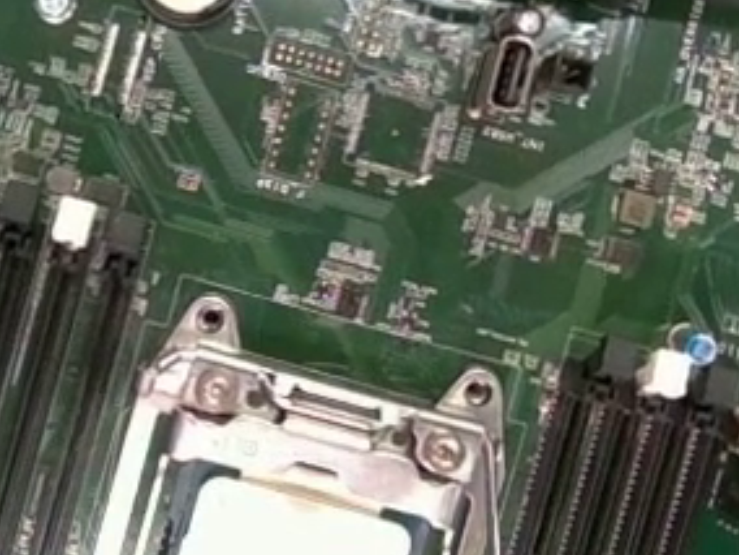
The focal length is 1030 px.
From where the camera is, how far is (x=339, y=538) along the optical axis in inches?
7.95

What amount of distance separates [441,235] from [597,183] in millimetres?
34

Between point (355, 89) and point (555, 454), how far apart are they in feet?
0.272

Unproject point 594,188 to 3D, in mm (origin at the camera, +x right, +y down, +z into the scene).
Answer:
(45, -18, 215)

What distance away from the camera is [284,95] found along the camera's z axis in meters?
0.204

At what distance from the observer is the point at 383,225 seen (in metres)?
0.209

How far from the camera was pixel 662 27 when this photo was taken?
0.215 meters

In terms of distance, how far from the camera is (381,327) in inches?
8.26

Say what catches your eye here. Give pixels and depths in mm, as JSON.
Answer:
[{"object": "green motherboard", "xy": [454, 115], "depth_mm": 210}]

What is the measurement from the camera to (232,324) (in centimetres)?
20.5

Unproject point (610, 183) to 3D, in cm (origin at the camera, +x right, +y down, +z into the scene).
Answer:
(4.8, -1.9, 21.5)

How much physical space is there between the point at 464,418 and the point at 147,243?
0.236 ft

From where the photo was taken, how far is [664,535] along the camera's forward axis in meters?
0.215

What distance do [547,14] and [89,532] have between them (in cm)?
13.9

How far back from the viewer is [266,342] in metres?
0.207
